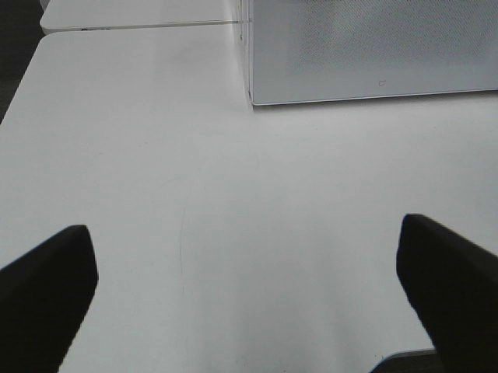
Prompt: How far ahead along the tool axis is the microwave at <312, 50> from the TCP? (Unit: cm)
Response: Around 37.3 centimeters forward.

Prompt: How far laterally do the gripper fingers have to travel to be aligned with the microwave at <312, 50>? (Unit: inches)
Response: 3.2 inches right, approximately.

